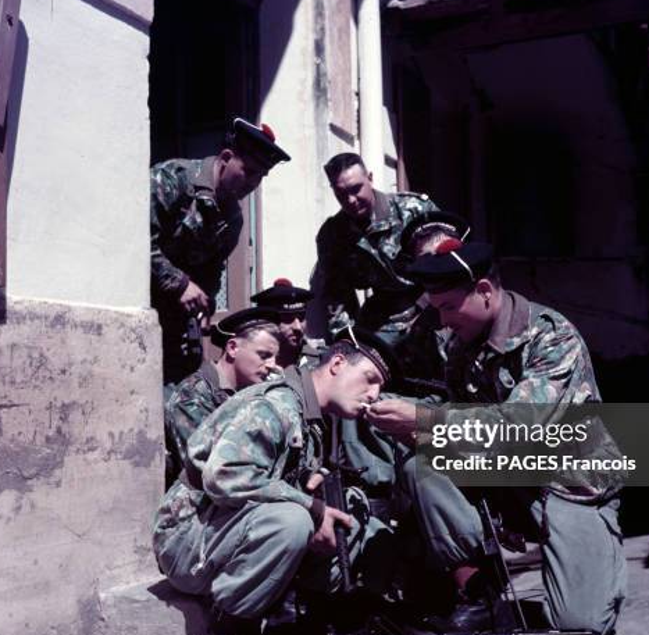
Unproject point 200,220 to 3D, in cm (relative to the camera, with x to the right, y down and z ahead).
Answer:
(-62, -49, 482)

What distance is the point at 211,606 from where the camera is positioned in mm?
3528

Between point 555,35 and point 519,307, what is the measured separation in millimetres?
3617

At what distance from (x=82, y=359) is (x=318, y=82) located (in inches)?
117

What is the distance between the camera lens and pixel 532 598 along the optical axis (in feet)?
15.0

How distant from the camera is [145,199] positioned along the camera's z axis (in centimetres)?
432

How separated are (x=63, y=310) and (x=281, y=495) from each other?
3.77 feet

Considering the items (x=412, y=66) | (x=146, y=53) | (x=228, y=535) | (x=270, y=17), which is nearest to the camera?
(x=228, y=535)

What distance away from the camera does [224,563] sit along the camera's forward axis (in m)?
3.36

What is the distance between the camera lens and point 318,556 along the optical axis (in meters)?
3.61

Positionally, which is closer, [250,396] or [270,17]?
[250,396]

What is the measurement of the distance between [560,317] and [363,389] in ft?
3.00

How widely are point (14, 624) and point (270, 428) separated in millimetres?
1135

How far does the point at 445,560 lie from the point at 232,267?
2.80 metres

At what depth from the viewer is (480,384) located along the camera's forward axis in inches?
159

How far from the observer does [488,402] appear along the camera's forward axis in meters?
4.01

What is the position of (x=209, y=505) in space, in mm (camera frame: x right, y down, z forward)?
(-425, 691, 3578)

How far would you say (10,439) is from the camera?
3.47 meters

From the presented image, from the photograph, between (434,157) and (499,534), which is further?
(434,157)

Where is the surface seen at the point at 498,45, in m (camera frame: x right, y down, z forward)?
(1.28, -2.00, 7.06)

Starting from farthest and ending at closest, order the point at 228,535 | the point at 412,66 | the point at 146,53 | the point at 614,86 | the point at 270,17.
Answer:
the point at 614,86 > the point at 412,66 > the point at 270,17 > the point at 146,53 > the point at 228,535

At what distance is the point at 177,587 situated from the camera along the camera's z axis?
3692mm
